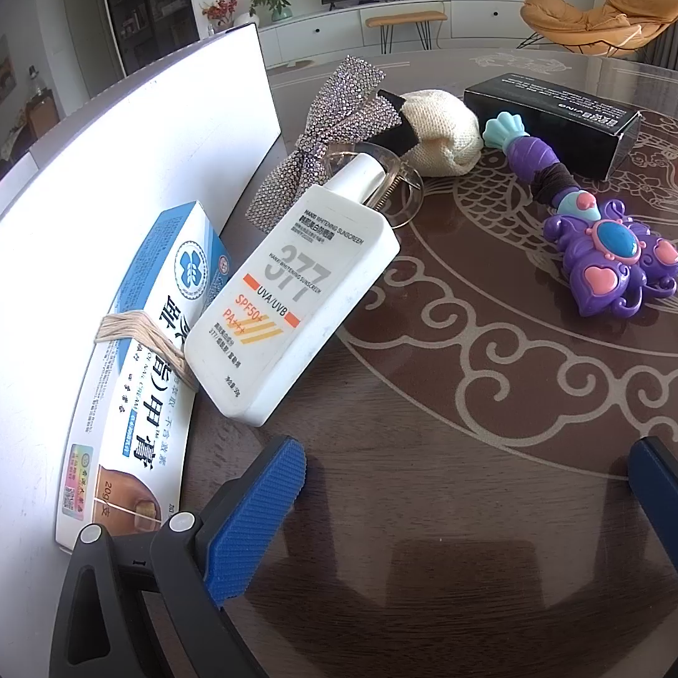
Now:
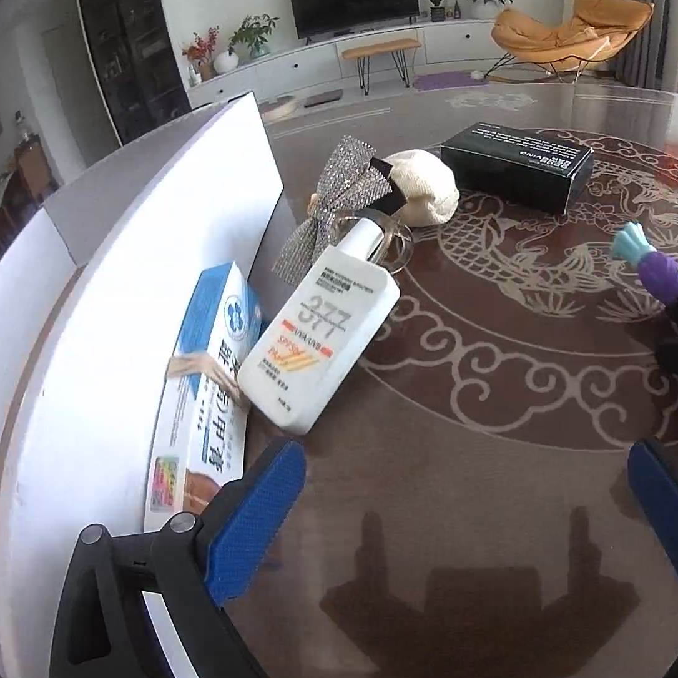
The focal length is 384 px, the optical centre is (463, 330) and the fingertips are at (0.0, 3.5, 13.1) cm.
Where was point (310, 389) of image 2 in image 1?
[267, 367]
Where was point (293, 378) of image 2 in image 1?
[248, 352]
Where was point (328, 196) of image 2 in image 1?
[319, 124]
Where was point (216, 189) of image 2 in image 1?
[193, 119]
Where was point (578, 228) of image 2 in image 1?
[621, 198]
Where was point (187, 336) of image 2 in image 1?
[127, 290]
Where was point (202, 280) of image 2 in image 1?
[158, 223]
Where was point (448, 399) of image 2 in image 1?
[453, 396]
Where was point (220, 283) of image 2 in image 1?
[176, 226]
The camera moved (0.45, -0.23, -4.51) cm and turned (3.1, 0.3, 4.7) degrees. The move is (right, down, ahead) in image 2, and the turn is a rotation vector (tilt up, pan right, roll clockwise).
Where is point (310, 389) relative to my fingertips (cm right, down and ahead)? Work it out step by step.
Same point in image 1: (267, 367)
Lens distortion: too large to triangulate
Estimated depth: about 14.9 cm
Right of the camera: about -6.3 cm
Down from the camera: about 2.4 cm
Offset = (right, down, depth) - fingertips = (-6.3, 2.4, 14.9) - (0.0, 3.5, 13.1) = (-6.3, -1.1, 1.8) cm
Between the fingers? no
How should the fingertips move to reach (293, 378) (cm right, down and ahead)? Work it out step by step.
Same point in image 1: (248, 352)
Lens distortion: too large to triangulate
Estimated depth: about 15.3 cm
Right of the camera: about -7.3 cm
Down from the camera: about 2.1 cm
Offset = (right, down, depth) - fingertips = (-7.3, 2.1, 15.3) - (0.0, 3.5, 13.1) = (-7.3, -1.4, 2.2) cm
Between the fingers? no
